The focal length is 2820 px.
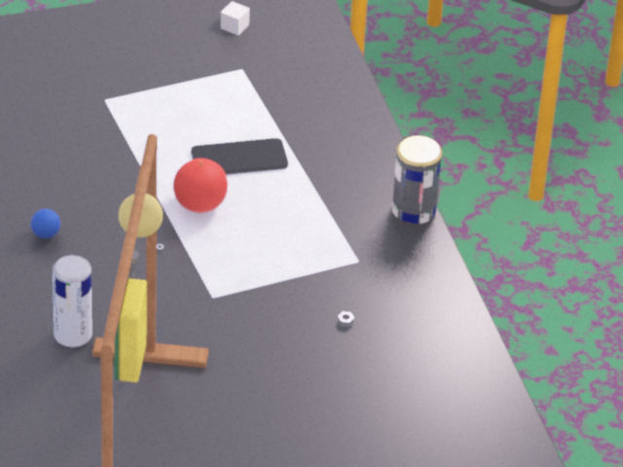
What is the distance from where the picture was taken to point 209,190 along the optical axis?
413.3cm

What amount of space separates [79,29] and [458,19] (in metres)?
1.281

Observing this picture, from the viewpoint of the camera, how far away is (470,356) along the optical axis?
3.985 metres

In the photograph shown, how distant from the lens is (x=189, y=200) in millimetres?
4140

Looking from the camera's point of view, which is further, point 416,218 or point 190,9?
point 190,9

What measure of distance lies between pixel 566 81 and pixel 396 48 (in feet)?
1.106

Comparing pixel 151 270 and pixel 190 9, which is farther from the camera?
pixel 190 9

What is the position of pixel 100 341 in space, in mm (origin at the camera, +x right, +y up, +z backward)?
(-295, -152, -3957)

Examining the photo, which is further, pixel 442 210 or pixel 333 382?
pixel 442 210

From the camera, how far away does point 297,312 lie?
13.239ft

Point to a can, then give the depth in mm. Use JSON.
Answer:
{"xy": [417, 180], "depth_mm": 4122}

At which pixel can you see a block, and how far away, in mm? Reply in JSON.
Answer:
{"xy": [235, 18], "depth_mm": 4483}

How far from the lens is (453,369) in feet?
13.007

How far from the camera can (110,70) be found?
442.1 centimetres

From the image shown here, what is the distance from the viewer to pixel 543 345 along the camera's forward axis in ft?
16.122

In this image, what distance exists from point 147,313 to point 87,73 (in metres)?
0.643

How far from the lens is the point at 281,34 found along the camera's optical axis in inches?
177.45

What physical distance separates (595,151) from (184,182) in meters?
1.377

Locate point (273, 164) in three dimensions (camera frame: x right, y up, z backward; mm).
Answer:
(-58, 104, -4257)
